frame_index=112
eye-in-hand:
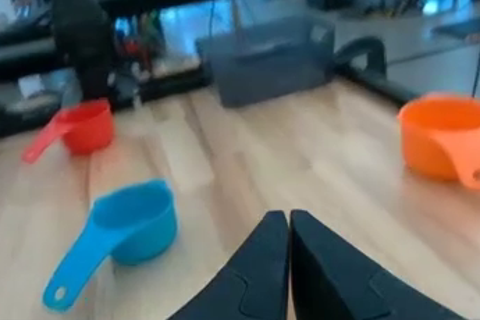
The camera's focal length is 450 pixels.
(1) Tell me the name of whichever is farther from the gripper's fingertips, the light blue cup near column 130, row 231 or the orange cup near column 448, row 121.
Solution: the orange cup
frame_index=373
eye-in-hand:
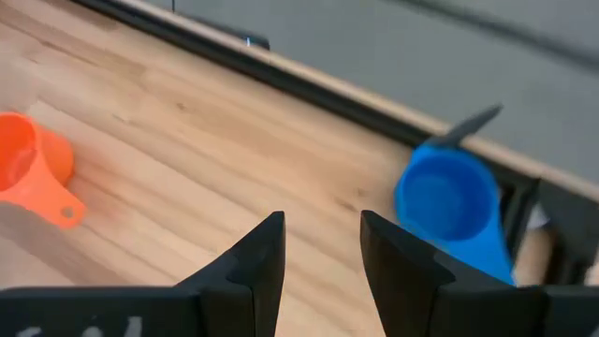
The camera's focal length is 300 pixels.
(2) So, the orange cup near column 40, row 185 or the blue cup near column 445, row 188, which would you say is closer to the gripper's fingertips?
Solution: the blue cup
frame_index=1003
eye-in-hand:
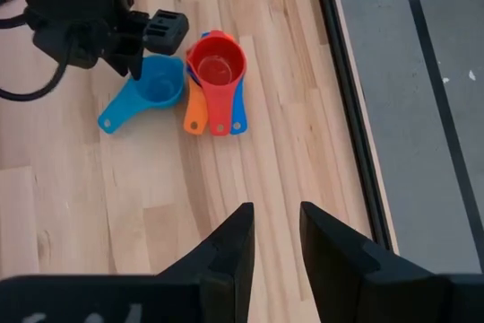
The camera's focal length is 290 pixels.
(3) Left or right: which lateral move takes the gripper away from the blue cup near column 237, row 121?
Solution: right
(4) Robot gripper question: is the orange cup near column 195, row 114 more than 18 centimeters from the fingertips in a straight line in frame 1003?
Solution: yep
